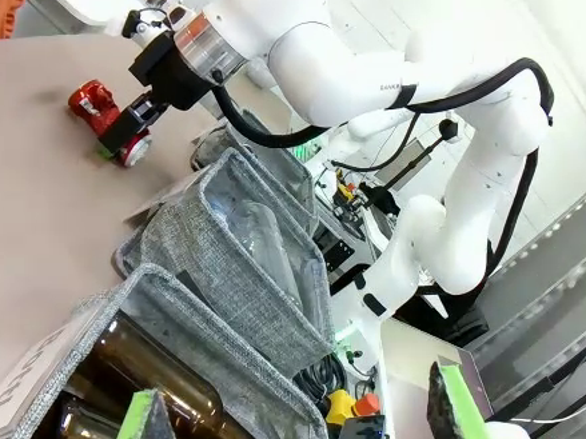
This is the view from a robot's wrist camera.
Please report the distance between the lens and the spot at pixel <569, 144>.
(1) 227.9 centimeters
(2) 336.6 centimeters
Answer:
2
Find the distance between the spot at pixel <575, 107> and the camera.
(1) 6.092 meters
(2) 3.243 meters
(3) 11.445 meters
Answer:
2
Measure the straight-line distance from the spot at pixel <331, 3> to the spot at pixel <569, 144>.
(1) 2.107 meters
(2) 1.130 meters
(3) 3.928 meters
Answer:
1
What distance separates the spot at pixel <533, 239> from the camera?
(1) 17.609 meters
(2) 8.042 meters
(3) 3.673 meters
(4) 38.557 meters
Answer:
3
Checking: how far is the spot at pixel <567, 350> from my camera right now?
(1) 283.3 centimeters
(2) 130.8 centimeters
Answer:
1
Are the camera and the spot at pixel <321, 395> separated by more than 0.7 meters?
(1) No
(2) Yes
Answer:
2
